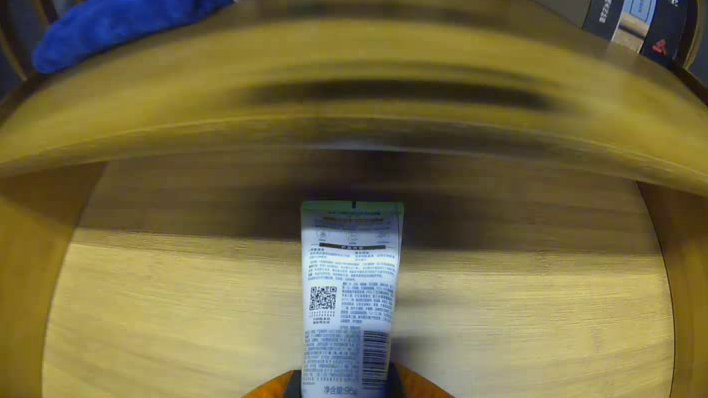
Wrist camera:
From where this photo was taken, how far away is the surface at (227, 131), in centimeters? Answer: I'd estimate 10.1 centimeters.
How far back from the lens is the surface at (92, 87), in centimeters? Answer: Depth: 13.8 centimeters.
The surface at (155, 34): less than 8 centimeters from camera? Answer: No
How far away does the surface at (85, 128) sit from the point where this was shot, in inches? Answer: Roughly 4.4 inches from the viewpoint.
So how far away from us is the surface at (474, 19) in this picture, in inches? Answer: 6.5 inches.
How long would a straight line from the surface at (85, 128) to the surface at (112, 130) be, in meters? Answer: Around 0.027 meters, point to point.
